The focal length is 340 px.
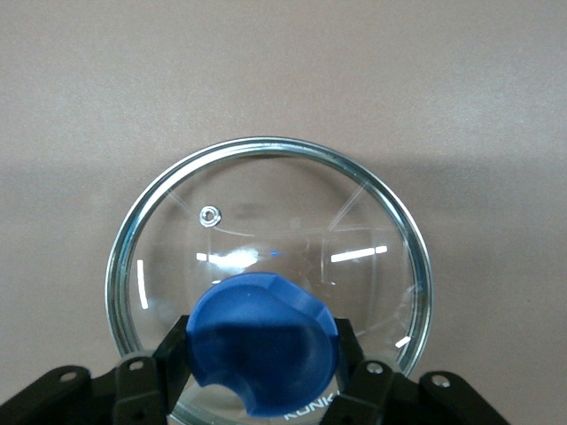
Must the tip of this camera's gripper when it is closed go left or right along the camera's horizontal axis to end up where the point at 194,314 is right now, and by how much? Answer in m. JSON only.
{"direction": "left", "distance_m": 0.024}

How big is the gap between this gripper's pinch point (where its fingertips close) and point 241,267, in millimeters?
51

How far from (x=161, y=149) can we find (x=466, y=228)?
189 mm

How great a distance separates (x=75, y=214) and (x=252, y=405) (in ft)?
0.519

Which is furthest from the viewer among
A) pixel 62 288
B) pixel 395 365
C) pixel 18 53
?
pixel 62 288

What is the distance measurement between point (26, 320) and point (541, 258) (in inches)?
12.93

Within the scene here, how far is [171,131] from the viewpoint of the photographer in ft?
0.651

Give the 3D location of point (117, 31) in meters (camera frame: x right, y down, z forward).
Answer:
(-0.094, -0.103, 0.189)

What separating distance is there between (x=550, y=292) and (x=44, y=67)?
0.332m

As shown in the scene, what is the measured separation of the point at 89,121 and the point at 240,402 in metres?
0.188

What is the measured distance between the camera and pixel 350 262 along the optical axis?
20.0 centimetres

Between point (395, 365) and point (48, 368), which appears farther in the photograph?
point (48, 368)

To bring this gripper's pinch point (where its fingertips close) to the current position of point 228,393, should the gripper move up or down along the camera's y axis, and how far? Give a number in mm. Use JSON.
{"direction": "down", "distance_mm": 46}

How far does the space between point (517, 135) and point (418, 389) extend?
0.165 metres

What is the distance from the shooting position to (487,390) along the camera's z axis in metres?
0.227

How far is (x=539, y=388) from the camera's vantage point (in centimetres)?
22.6

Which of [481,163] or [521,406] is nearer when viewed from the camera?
[481,163]

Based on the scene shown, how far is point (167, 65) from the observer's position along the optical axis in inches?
7.57

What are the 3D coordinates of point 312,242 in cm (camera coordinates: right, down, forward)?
(1.5, 1.5, 19.9)

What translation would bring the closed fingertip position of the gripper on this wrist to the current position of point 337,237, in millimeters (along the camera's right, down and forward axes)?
(40, -50, 35)

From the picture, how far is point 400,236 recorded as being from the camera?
0.632 feet

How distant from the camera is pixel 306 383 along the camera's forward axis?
0.126 meters

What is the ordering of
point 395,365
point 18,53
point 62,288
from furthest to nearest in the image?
point 62,288 > point 18,53 > point 395,365

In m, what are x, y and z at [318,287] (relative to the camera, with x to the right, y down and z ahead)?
(0.019, 0.042, 0.201)

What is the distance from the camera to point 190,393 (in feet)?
0.682

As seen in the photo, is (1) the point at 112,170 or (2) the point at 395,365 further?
(1) the point at 112,170

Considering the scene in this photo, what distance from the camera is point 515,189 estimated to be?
0.204 metres
